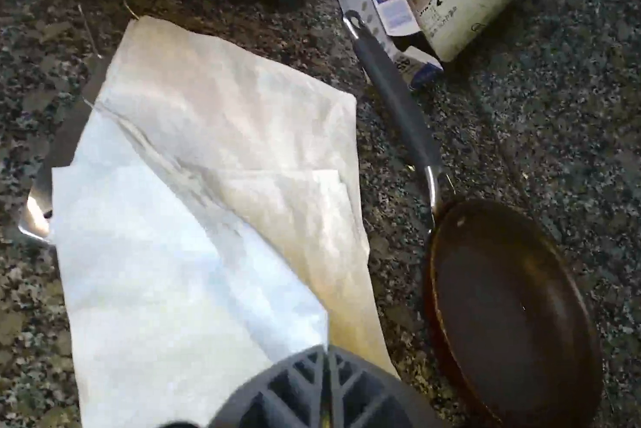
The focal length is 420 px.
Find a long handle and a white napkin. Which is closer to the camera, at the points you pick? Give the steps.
Long handle: pixel (384, 75), depth ≈ 33.5 cm
White napkin: pixel (231, 170), depth ≈ 24.3 cm
Comparison: 24.3 < 33.5
Closer to the camera: white napkin
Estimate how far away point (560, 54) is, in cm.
43.8
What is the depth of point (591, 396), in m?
0.332
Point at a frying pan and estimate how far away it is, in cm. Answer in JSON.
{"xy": [515, 337], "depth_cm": 35.3}
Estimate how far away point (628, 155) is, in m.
0.387
